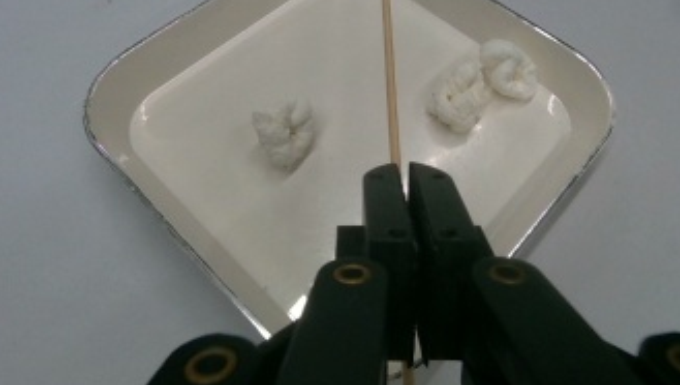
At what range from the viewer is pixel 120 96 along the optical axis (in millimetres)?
169

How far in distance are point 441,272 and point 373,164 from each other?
92 mm

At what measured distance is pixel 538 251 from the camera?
0.498 feet

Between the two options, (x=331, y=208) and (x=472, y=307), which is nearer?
(x=472, y=307)

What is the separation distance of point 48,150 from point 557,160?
0.626 ft

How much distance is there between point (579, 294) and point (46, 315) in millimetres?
171

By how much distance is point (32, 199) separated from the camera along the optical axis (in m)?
0.16

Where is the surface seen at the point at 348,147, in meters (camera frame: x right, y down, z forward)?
(0.003, -0.017, 0.168)

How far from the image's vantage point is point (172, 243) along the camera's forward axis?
0.15 metres

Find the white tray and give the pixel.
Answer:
(176, 61)

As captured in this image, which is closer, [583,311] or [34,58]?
[583,311]

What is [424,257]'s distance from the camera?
8.2 centimetres

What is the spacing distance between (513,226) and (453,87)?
0.05m

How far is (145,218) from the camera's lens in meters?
0.16

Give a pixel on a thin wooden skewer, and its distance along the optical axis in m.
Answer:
(389, 61), 0.185 m

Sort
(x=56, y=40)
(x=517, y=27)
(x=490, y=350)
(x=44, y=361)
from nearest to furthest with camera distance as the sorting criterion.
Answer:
(x=490, y=350), (x=44, y=361), (x=517, y=27), (x=56, y=40)

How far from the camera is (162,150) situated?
0.17m

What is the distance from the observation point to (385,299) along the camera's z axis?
0.07 meters

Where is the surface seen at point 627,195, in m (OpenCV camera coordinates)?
(0.106, 0.001, 0.160)
